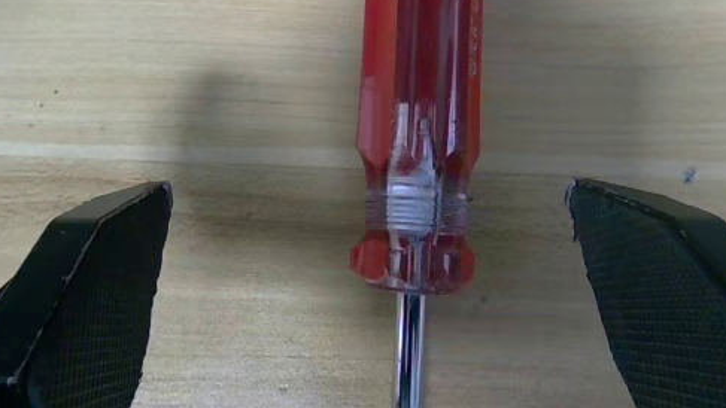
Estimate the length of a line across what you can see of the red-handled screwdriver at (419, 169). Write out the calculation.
Physical span ≈ 1.9 cm
Edge pixels: (364, 167), (471, 171)
Apparent span = sqrt((471 - 364)^2 + (171 - 167)^2) = 107 px
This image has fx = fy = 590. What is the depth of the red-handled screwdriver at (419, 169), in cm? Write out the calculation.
Distance = focal length * physical span / apparent span = 590 * 1.9 / 107 = 10.5 cm
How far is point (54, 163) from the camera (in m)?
0.122
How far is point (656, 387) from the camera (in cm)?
7.6
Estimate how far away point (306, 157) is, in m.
0.120
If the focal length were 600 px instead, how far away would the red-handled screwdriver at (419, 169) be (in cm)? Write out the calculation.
Distance = focal length * physical span / apparent span = 600 * 1.9 / 107 = 10.7 cm
